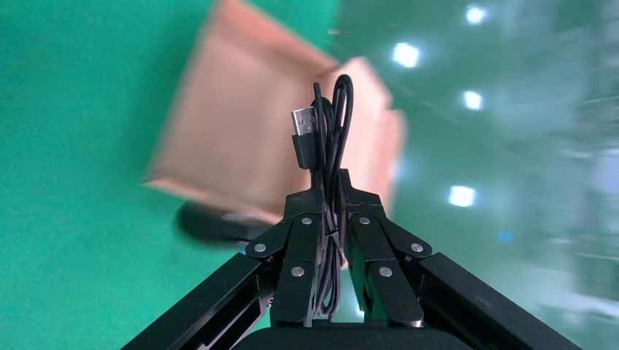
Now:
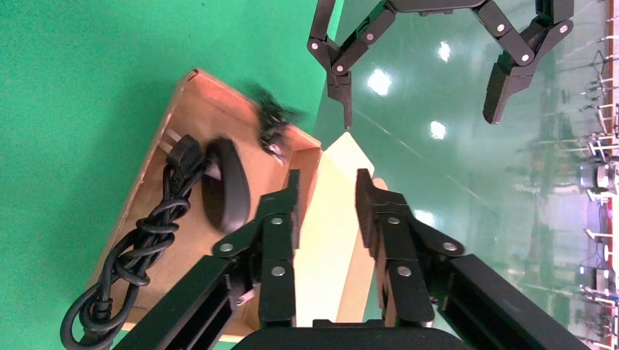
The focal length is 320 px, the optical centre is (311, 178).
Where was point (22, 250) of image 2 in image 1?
[105, 136]
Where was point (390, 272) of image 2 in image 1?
on the gripper
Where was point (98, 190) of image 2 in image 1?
[155, 96]
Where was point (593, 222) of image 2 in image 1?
out of view
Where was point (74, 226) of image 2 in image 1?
[139, 122]
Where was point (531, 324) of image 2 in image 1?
on the gripper
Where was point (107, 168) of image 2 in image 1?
[160, 78]
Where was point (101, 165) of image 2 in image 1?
[156, 76]
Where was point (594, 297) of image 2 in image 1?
out of view
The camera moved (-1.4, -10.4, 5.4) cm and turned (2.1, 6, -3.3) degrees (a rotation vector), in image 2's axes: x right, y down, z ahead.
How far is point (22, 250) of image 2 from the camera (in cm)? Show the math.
Match in image 1: (105, 136)
Lens distortion: small
Corrected for the turn = (105, 136) rotated by (-2.1, -6, 3.3) degrees = (58, 131)
Disparity in y = 131 - 250 = -119 px
Pixels from centre = 131 - 178 = -47 px
Depth = (focal length * move down - pixels from centre * move ahead) / disparity = (320 * (-10.4) - (-47) * 5.4) / (-119) = (-3328 - (-253.8)) / (-119) = -3074.2 / (-119) = 25.8 cm
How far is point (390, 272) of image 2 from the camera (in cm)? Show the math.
Match in image 1: it moves with the camera, so can't triangulate
Depth ≈ 9.1 cm
